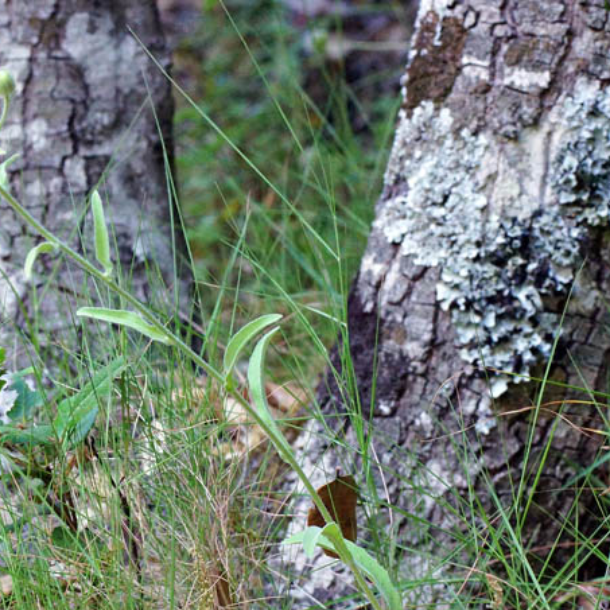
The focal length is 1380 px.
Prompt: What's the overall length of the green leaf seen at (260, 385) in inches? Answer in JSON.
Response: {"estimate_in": 1.8}

